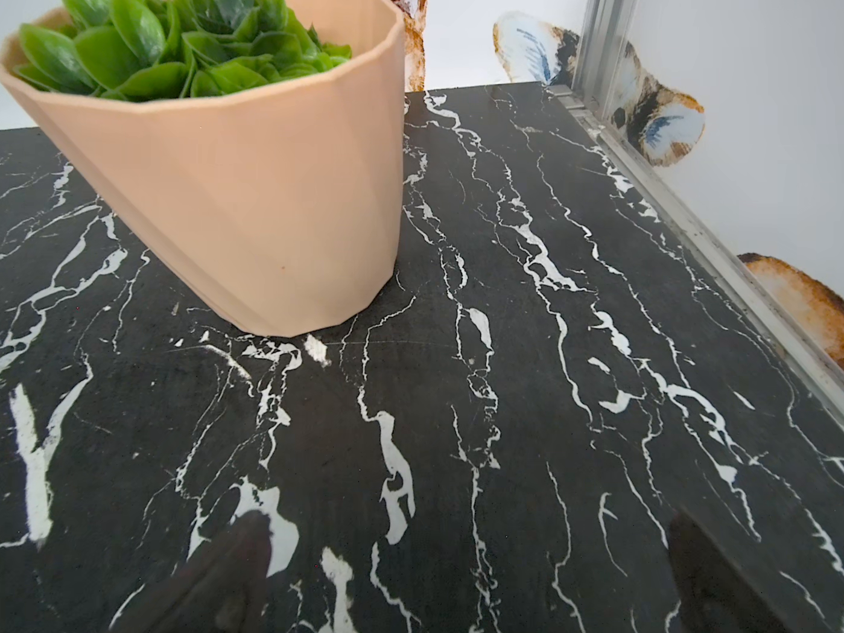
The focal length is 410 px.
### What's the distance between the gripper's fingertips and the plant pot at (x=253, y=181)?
~0.119 m

